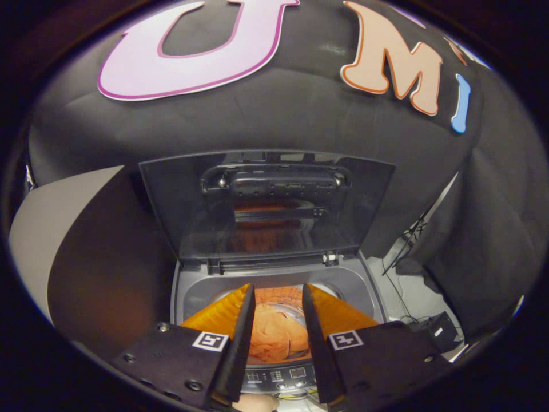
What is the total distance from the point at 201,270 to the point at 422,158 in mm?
555

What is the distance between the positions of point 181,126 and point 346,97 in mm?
223

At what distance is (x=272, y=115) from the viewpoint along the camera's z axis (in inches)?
8.32

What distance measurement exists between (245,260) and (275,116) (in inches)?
10.29

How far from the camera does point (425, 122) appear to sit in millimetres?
263

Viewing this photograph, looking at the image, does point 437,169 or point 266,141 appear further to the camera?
point 437,169

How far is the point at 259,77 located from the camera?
17.2 centimetres

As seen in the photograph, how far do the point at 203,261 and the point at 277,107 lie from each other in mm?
297

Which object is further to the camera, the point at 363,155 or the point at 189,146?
the point at 363,155

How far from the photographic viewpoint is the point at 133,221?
22.2 centimetres

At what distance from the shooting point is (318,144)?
26.0 cm

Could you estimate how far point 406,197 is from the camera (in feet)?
1.411

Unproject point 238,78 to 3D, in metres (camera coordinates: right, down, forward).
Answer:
(-0.044, -0.168, 0.164)

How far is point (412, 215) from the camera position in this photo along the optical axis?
0.509m

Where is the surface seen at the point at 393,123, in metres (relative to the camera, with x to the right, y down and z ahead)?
(0.211, -0.174, 0.257)

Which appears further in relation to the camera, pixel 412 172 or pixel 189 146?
pixel 412 172

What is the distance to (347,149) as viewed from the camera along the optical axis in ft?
0.914
